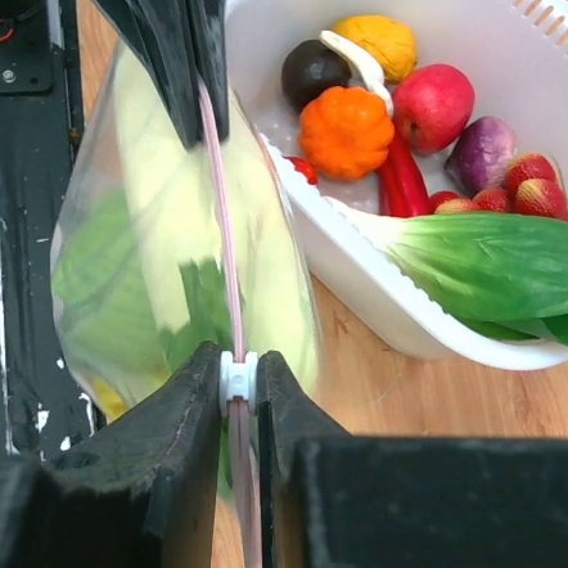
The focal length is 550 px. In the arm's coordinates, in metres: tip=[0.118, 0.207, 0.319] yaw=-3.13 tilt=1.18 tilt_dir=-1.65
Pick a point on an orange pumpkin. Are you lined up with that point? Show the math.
Orange pumpkin: at (348, 130)
Where the gripper would land if lowered vertically: (235, 362)
Error right in the picture: about 0.127 m
Error up in the picture: about 0.235 m
Picture right, in the arm's axes = (cos(yaw), sin(yaw)) = (cos(-3.13), sin(-3.13)) = (-1.000, -0.012)
Picture up, in the arm's axes = (-sin(yaw), cos(yaw)) = (0.012, -1.000)
Move = error right * picture right + error up * picture up = 0.127 * (-1.000, -0.012) + 0.235 * (0.012, -1.000) = (-0.124, -0.237) m
New position = tip + move = (0.118, 0.207) + (-0.124, -0.237) = (-0.006, -0.030) m
Length of the move = sqrt((-0.124)^2 + (-0.237)^2) = 0.267 m
Lined up (within 0.02 m)? 0.267 >= 0.02, so no
